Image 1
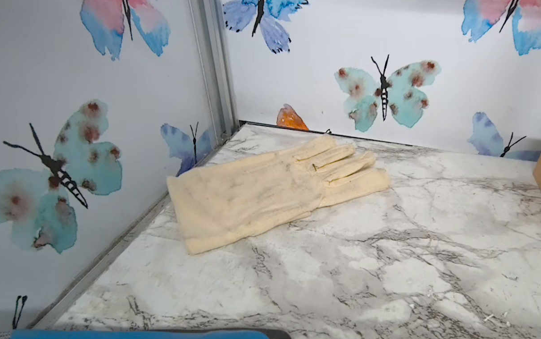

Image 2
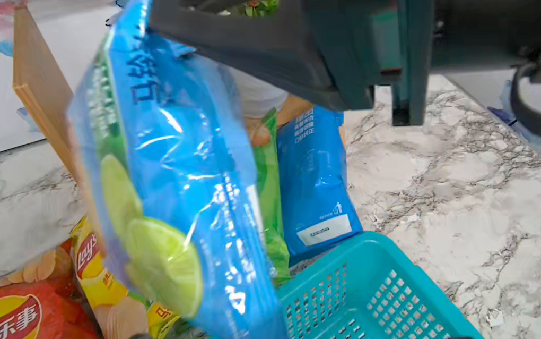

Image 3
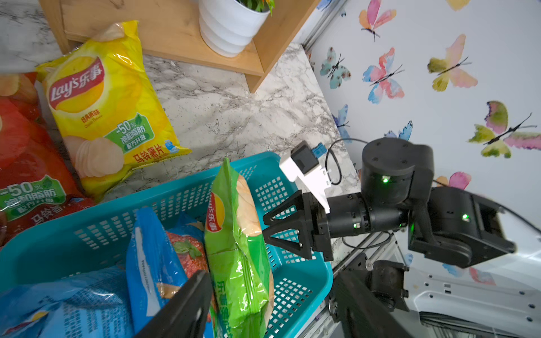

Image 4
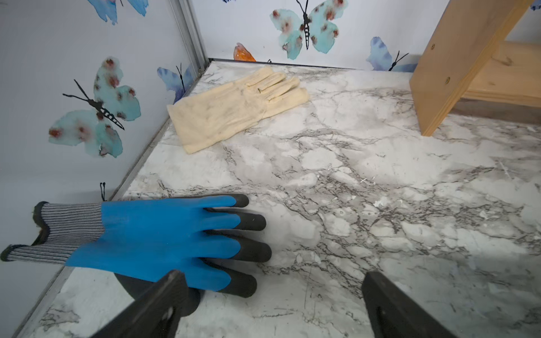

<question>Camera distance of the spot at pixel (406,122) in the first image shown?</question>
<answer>~455 millimeters</answer>
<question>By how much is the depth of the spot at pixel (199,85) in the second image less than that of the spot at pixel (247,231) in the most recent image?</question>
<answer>81 millimeters</answer>
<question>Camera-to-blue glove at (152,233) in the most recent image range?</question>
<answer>~203 millimeters</answer>
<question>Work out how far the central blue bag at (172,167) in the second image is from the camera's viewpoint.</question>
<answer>~135 millimeters</answer>
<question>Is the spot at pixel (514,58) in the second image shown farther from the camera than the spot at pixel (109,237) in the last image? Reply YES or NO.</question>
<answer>NO</answer>
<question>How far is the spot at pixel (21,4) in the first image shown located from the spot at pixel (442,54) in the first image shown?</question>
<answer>~449 millimeters</answer>
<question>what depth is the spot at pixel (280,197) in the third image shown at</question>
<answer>~385 millimeters</answer>
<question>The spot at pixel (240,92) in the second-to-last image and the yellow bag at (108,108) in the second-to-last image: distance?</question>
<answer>~319 millimeters</answer>
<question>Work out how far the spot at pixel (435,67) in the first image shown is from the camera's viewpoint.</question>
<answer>~410 millimeters</answer>
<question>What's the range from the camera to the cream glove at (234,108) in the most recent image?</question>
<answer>~345 millimeters</answer>
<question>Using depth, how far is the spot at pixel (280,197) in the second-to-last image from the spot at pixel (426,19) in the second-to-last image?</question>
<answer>~624 millimeters</answer>
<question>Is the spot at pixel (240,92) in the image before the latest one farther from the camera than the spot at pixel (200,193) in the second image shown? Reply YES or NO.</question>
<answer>YES</answer>
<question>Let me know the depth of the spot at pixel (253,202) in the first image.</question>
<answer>~336 millimeters</answer>
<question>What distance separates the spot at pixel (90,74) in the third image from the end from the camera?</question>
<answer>~149 millimeters</answer>
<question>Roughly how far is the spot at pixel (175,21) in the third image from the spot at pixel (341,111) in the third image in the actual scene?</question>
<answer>~612 millimeters</answer>
